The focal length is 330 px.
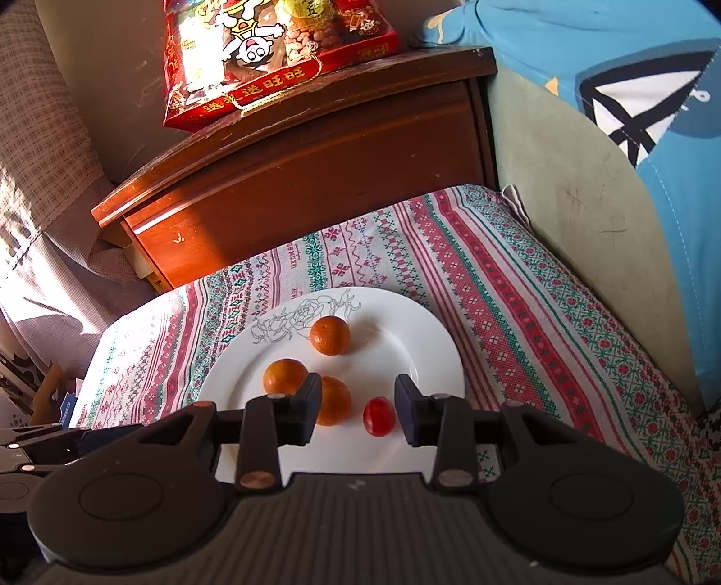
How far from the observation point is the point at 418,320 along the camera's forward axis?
0.796 feet

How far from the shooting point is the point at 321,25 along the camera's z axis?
360mm

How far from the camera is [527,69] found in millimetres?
192

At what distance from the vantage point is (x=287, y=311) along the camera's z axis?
29.6 cm

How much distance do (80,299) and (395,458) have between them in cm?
61.0

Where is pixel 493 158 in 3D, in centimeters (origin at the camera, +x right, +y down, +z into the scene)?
(16.1, -16.9, 34.5)

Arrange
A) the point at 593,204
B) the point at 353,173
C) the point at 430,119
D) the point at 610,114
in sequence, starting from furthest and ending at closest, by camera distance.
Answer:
the point at 353,173 → the point at 430,119 → the point at 593,204 → the point at 610,114

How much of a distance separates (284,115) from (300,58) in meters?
0.217

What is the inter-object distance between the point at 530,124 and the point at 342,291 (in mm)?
227

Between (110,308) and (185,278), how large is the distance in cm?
27.0

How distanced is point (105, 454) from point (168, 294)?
0.388 m

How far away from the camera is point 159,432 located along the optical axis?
0.226 ft

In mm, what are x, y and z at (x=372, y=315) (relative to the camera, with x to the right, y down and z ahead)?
(14, 10, 266)

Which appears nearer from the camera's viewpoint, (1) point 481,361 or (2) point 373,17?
(1) point 481,361

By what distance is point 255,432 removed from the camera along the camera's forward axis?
7.4 centimetres

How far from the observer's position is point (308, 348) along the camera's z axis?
0.269 meters

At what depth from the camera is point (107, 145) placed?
0.605 m

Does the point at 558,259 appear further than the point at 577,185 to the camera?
Yes

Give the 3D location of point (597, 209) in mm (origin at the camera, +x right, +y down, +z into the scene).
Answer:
(170, -65, 184)

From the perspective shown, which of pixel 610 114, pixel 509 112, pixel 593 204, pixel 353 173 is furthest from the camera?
pixel 353 173

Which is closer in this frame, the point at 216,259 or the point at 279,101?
the point at 279,101

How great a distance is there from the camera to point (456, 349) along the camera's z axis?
8.34 inches

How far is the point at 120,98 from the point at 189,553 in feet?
2.996
